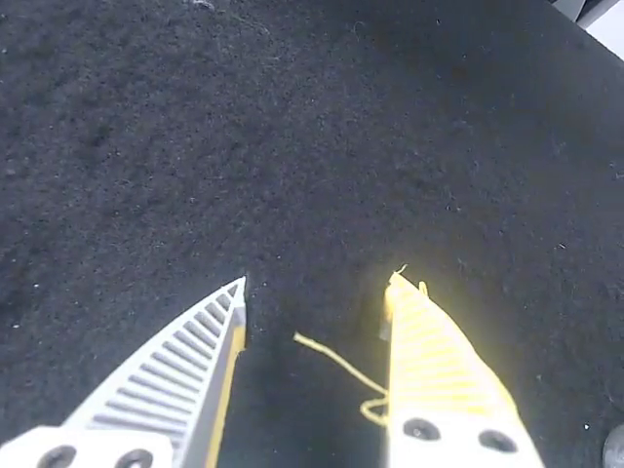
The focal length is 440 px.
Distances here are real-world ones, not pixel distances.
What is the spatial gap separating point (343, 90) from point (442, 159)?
6.3 cm

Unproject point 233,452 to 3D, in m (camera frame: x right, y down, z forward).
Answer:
(-0.023, 0.078, 0.154)

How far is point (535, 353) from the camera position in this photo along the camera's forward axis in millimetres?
210

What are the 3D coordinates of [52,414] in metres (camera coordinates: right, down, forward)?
(-0.078, 0.059, 0.140)

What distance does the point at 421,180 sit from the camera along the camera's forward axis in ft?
0.733

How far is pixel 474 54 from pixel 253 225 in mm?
187

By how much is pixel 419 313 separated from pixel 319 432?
76 mm

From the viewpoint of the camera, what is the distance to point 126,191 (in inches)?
6.83

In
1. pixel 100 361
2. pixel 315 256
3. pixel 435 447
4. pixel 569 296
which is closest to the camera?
pixel 435 447

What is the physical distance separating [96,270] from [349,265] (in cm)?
10.1

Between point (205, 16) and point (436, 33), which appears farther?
point (436, 33)

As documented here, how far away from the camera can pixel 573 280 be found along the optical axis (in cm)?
23.4

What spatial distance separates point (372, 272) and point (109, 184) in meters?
0.114

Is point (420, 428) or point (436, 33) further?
point (436, 33)

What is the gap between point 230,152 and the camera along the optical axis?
19.4 cm

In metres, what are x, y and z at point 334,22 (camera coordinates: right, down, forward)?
(0.019, -0.112, 0.242)

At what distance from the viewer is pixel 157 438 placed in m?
0.073

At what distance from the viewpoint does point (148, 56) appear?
0.652 feet

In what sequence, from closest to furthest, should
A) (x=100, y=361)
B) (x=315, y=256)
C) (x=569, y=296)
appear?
(x=100, y=361), (x=315, y=256), (x=569, y=296)

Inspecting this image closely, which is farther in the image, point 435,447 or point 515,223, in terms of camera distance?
point 515,223

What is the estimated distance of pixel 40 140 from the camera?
170 millimetres

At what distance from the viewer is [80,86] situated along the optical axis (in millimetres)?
183

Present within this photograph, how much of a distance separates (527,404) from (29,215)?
0.219m
